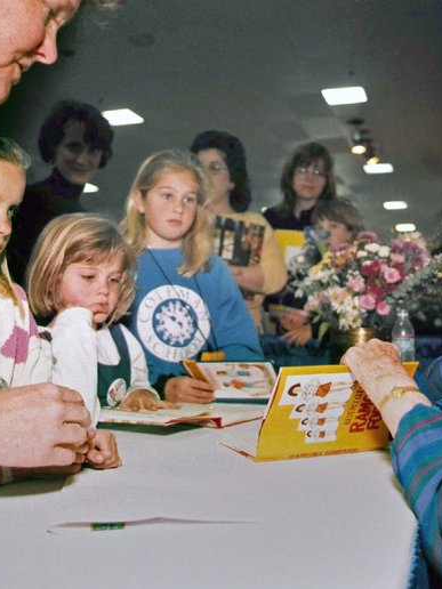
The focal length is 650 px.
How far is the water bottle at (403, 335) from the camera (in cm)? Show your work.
Edges: (402, 307), (404, 362)
Physical span ≈ 19.6 cm
Span in the image = √((404 − 402)² + (362 − 307)²) = 55 px
Depth = focal length × physical span / span in the image = 650 × 19.6 / 55 = 231.6 cm
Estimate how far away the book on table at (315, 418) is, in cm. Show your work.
Edges: (221, 442), (385, 425)
Physical span ≈ 30.6 cm
Span in the image = √((385 − 221)² + (442 − 425)²) = 165 px
Depth = focal length × physical span / span in the image = 650 × 30.6 / 165 = 120.5 cm
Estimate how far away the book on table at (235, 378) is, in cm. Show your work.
Edges: (187, 372), (276, 373)
Physical span ≈ 28.4 cm
Span in the image = √((276 − 187)² + (373 − 372)²) = 89 px
Depth = focal length × physical span / span in the image = 650 × 28.4 / 89 = 207.4 cm
